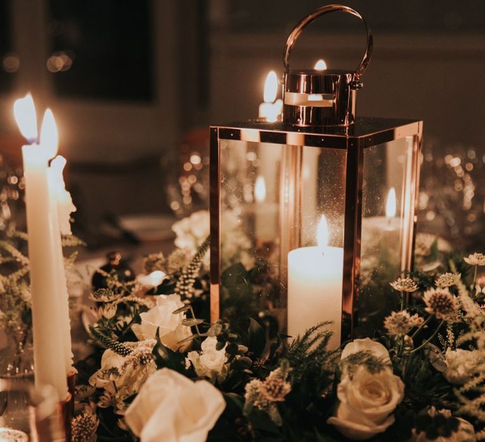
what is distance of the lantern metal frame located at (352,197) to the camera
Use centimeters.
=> 116.2 cm
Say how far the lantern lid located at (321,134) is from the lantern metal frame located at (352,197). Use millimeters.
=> 74 mm
